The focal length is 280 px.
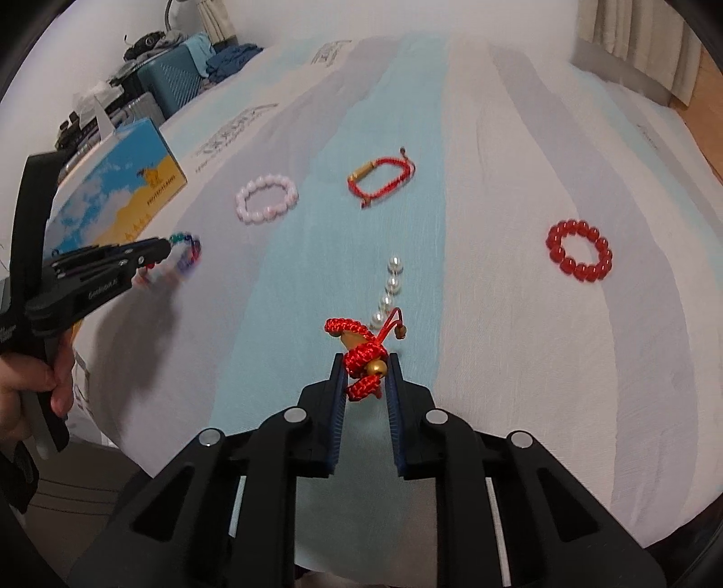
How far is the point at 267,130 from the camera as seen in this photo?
38.5 centimetres

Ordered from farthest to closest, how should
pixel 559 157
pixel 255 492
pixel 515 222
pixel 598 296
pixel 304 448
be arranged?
pixel 559 157
pixel 515 222
pixel 598 296
pixel 304 448
pixel 255 492

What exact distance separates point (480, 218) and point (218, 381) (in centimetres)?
25.2

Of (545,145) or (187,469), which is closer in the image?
(187,469)

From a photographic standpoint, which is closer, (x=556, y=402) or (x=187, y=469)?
(x=187, y=469)

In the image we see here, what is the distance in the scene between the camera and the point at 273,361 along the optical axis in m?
0.183

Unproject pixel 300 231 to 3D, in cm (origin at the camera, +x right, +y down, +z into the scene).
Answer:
(-5.4, -5.6, 23.9)

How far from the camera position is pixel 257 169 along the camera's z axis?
0.309m

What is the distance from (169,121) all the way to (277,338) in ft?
2.972

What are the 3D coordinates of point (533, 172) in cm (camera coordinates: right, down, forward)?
(20.2, -14.5, 26.1)

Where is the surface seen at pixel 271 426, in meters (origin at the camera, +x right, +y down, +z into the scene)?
(-0.026, 0.037, 0.070)

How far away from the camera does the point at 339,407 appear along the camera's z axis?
8.5 cm

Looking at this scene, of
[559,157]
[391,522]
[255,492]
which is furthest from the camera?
[559,157]

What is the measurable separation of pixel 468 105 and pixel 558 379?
1.500ft

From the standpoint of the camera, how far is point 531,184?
24.8 cm

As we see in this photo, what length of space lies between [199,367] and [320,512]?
137mm

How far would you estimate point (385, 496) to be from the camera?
13.1cm

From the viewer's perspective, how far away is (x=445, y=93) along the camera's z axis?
418 mm

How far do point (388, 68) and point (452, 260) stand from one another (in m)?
0.640

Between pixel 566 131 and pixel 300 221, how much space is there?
0.486m

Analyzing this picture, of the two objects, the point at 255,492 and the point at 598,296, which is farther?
the point at 598,296

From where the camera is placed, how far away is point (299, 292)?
0.207m

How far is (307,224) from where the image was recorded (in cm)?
24.2
